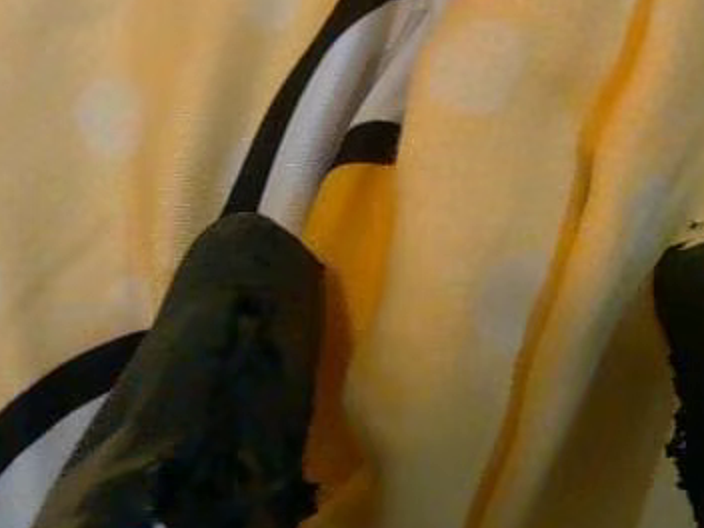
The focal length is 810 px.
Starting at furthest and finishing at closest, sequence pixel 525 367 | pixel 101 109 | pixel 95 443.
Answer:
pixel 101 109, pixel 525 367, pixel 95 443

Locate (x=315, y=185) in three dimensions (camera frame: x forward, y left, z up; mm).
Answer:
(116, 5, 11)

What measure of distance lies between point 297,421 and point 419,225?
0.02 m

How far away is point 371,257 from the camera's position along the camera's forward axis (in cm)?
10.3

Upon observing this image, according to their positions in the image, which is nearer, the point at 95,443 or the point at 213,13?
the point at 95,443

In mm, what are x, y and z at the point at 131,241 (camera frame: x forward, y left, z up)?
(113, 29, 3)

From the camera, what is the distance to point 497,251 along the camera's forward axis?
85 mm

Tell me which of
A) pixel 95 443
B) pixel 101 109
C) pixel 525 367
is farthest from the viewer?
pixel 101 109

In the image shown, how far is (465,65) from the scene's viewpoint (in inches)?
3.38

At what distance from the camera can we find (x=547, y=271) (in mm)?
87

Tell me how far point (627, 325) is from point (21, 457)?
78 mm

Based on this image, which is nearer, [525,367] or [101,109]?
[525,367]

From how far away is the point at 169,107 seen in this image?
0.12 m

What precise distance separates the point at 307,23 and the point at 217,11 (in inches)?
0.53

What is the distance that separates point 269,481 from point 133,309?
0.167ft

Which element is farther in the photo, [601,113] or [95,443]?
[601,113]

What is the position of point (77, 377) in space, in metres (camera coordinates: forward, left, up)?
(0.111, 0.035, -0.015)

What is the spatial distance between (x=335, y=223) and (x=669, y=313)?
44mm

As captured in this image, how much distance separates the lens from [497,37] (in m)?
0.09

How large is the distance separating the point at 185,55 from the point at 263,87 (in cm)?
1.2

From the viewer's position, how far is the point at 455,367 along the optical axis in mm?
85

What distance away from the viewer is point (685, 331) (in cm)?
9.0

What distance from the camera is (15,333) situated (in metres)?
0.11
